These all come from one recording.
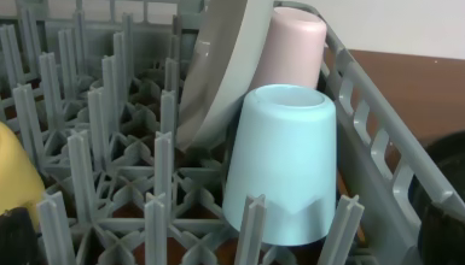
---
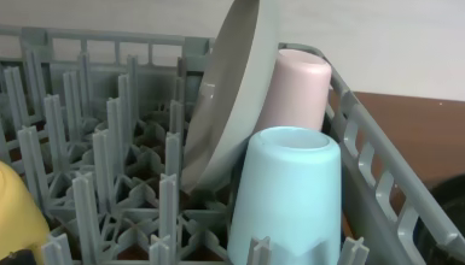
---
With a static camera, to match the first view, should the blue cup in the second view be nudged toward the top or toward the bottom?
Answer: toward the top
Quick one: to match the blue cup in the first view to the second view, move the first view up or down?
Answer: down
